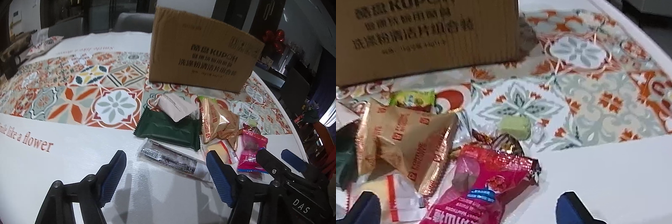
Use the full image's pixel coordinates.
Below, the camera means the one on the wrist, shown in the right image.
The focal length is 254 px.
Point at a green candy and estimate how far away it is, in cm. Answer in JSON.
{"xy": [516, 128], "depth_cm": 20.3}
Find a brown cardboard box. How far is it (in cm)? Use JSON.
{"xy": [411, 13], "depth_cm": 23.3}
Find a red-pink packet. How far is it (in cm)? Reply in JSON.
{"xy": [477, 202], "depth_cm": 14.4}
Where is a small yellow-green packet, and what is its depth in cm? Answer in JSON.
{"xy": [413, 100], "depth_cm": 24.5}
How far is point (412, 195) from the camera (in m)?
0.180
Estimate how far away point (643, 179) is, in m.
0.161
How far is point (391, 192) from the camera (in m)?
0.174
